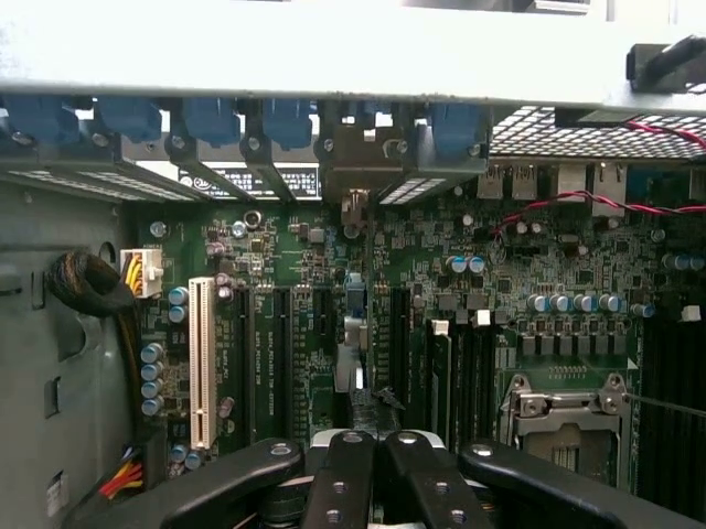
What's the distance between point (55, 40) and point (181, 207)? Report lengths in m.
My estimate is 0.153 metres.

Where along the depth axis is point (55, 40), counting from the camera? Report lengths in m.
About 0.075 metres from the camera.

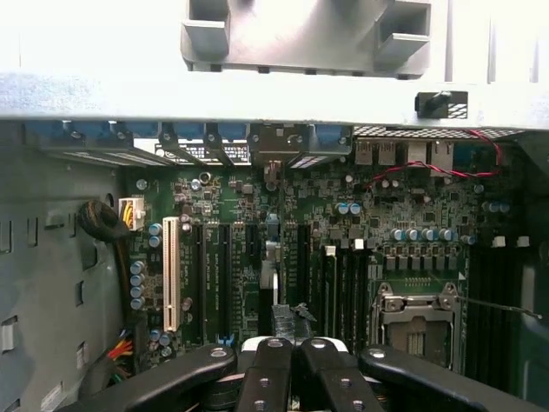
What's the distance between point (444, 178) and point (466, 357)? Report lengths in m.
My estimate is 0.153 metres.

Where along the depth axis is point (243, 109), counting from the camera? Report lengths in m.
About 0.118 metres from the camera.

